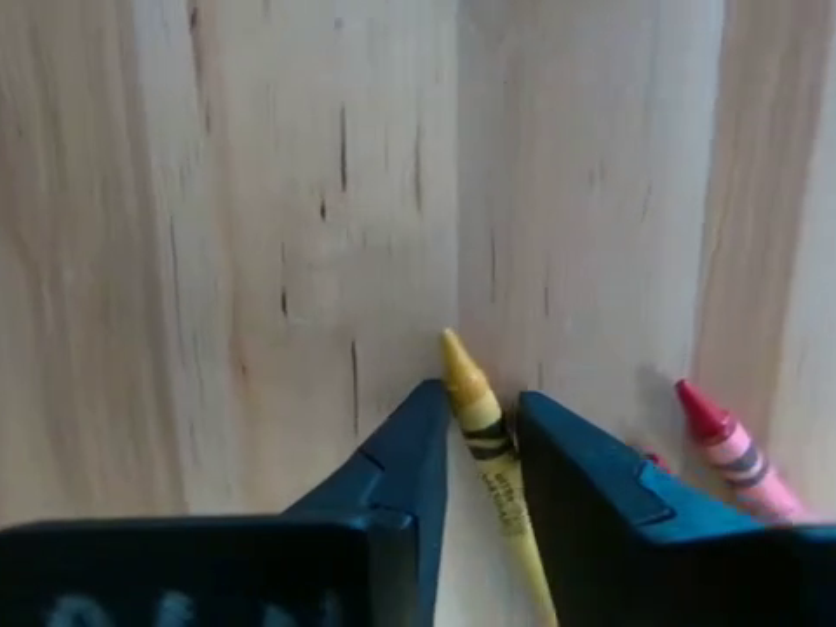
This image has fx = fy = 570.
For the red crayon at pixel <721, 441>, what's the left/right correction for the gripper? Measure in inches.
1.4in right

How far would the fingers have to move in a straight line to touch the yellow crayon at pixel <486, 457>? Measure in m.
About 0.011m

